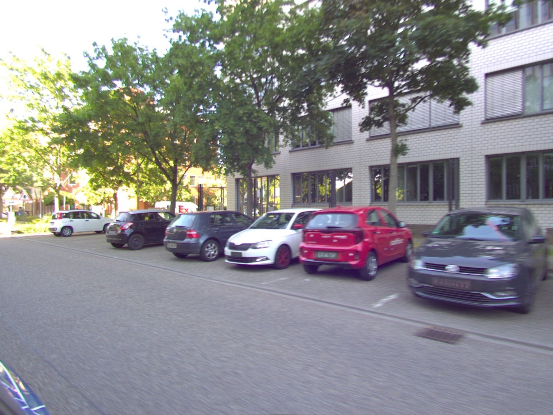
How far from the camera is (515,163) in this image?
1727cm

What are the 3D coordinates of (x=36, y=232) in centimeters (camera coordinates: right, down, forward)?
(-1618, 164, 2365)

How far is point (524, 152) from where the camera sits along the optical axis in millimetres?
13923

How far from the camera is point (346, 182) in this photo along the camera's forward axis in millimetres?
20297

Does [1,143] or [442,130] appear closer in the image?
[442,130]

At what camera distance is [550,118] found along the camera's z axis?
13.3m

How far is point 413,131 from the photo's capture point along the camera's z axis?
17195mm

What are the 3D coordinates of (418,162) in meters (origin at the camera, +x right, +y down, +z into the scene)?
(7.00, -2.14, 16.87)

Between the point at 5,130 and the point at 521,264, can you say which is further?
the point at 5,130

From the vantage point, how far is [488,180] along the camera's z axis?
49.2ft

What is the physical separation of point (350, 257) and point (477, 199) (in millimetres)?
11326

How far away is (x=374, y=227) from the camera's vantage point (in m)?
7.30

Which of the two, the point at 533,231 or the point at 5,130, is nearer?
the point at 533,231

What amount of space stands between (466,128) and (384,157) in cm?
403

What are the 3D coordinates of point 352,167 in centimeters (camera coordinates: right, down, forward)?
(429, -217, 1942)

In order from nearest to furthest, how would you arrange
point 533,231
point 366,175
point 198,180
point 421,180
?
1. point 533,231
2. point 366,175
3. point 421,180
4. point 198,180

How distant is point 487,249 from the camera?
4.83 meters

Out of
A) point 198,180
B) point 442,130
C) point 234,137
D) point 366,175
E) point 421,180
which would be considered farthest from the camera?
point 198,180

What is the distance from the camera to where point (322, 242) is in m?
7.15

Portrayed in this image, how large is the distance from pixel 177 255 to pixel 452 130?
43.6ft

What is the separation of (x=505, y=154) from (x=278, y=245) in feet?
38.7

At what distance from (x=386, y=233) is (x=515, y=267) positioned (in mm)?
3049

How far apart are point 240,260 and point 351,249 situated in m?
2.79
